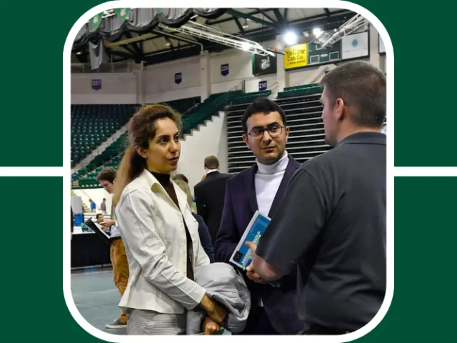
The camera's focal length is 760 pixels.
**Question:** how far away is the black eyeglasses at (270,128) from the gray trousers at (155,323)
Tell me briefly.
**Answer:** That's roughly 0.84 m.

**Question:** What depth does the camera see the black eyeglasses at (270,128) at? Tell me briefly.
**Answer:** About 2.85 m.

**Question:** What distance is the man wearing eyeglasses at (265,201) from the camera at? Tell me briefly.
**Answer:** 2.88 m.

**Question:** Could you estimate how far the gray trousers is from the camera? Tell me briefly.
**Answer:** I'd say 2.79 m.

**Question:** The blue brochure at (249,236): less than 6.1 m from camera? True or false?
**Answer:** true

